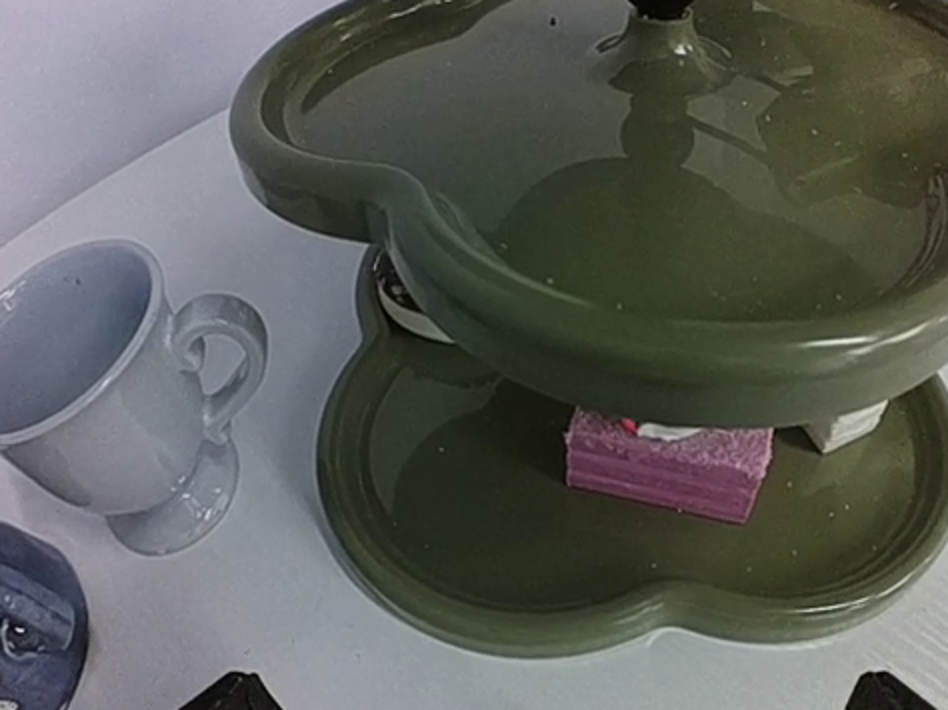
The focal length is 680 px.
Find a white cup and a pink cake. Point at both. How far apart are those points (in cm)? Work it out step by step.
White cup: at (103, 393), depth ≈ 16.0 cm
Pink cake: at (669, 463), depth ≈ 21.6 cm
Offset across the image ≈ 16.4 cm
Depth offset = 21.6 − 16.0 = 5.6 cm
Total distance = √(offset across the image² + depth offset²) = √(16.4² + 5.6²) = 17.3 cm
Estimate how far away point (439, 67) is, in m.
0.194
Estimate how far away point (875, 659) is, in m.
0.200
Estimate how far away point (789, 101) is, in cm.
17.1
